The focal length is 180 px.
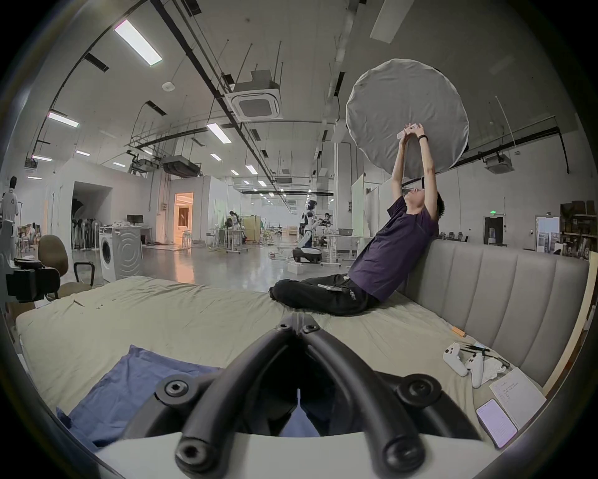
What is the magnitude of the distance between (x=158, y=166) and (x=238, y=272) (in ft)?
21.363

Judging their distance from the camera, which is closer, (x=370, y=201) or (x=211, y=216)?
(x=370, y=201)

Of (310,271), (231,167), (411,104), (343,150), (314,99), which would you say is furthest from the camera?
(231,167)

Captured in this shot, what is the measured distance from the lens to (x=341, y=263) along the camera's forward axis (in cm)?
430.9

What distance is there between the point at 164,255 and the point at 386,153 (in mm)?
5907

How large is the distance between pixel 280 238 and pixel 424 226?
6396 millimetres

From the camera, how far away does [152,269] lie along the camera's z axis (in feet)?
9.772

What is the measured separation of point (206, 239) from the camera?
6.555 metres

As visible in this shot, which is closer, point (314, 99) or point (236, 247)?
point (314, 99)

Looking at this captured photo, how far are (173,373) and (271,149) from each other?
8.220 m

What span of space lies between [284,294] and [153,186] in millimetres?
8215

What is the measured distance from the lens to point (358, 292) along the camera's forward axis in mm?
818

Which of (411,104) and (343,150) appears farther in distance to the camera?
(343,150)

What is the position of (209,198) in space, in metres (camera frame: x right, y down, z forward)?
(-3.661, -1.666, 6.490)

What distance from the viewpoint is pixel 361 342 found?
52.9 cm

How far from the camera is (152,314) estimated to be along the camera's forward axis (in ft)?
1.838

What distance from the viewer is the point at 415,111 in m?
0.729

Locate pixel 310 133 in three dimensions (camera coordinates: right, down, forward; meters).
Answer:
(0.452, -4.133, 6.125)

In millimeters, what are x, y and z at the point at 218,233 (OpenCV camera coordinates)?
(-3135, -260, 6427)

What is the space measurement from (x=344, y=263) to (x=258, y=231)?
3982 mm

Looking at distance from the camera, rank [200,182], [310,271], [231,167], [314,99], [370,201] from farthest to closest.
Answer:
[231,167], [200,182], [314,99], [370,201], [310,271]

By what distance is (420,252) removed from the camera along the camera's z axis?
0.766 metres

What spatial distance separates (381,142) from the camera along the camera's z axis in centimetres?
102.7
